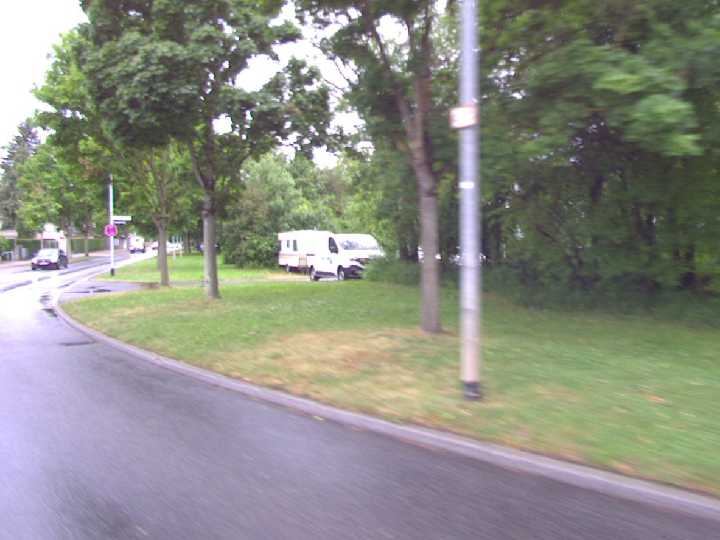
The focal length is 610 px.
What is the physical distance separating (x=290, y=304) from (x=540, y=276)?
18.0 ft

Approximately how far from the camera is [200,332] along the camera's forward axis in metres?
10.5

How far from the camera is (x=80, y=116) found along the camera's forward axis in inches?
903

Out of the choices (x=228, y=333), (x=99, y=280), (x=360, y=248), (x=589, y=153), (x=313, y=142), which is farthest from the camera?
(x=99, y=280)

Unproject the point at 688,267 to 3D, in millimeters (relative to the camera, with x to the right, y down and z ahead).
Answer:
(5851, -30, 10234)

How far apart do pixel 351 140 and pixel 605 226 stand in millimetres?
8132

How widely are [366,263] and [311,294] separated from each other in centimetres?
513

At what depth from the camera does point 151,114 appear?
13412 mm

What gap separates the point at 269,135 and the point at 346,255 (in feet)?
29.7

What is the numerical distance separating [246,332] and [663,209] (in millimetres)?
8145

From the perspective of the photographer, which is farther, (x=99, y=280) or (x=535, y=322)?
(x=99, y=280)

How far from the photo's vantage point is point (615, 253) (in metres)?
11.1

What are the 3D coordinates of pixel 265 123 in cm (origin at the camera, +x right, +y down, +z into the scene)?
(-208, -319, 1381)

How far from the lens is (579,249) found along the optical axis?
13256mm

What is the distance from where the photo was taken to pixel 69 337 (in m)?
12.0

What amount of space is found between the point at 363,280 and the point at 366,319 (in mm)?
8879

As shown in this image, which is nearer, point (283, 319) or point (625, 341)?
point (625, 341)

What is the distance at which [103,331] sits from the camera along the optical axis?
475 inches

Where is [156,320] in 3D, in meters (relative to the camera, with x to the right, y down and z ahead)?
(-3.93, 0.95, 12.51)

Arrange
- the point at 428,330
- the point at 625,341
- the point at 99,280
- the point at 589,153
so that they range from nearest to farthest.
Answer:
the point at 625,341 < the point at 428,330 < the point at 589,153 < the point at 99,280

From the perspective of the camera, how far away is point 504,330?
9085 millimetres

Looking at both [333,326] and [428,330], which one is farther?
[333,326]

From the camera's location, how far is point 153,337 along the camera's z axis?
10.4m
